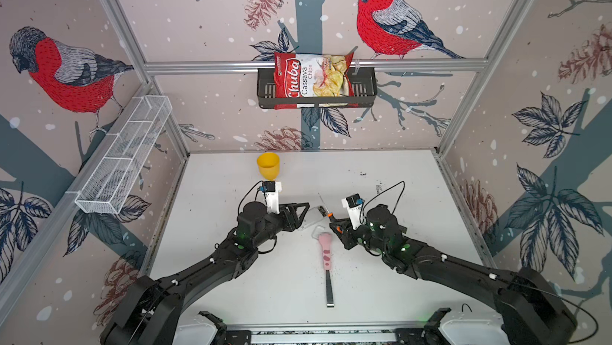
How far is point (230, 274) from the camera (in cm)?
58.6
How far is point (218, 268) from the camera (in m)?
0.56
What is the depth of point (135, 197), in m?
0.93
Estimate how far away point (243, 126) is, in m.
1.18
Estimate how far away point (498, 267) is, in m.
0.93
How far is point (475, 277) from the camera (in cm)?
49.3
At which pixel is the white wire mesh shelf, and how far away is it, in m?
(144, 116), 0.919 m
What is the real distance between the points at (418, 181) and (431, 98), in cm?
33.6
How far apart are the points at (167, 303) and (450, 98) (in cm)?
115.8
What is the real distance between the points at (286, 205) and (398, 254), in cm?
31.0
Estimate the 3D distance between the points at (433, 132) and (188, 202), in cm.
109.9
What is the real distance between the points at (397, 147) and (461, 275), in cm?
84.7
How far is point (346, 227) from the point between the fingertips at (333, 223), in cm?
8.7
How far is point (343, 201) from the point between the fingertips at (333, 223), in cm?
11.3
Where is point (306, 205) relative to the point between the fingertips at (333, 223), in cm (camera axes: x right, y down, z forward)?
-8.5, -6.2, -6.0
